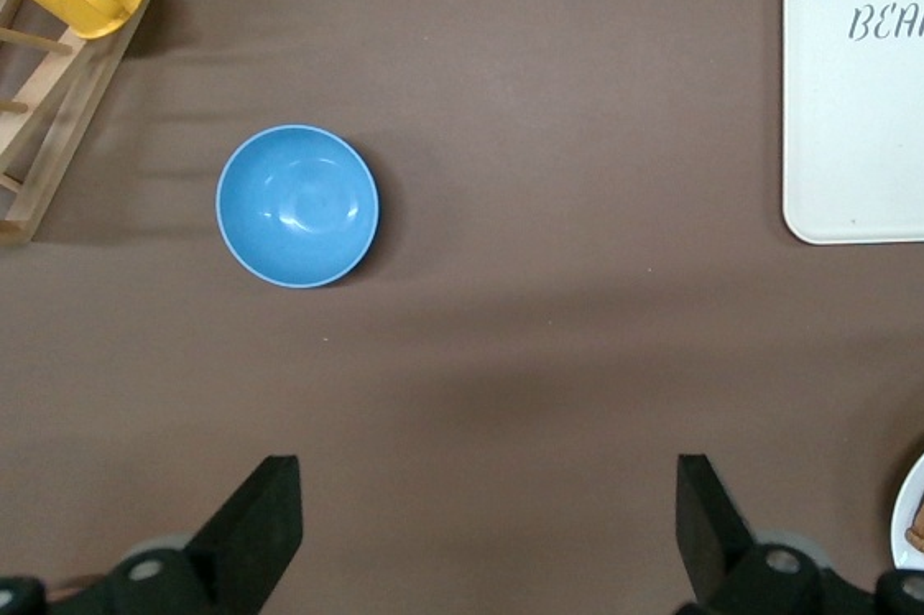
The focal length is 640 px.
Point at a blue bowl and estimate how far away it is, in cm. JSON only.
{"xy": [298, 203], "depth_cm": 56.0}
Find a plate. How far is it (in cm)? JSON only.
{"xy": [918, 35], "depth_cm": 55.1}
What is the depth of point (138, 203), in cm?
57.2
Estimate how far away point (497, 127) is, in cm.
56.3
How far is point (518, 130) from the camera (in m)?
0.564
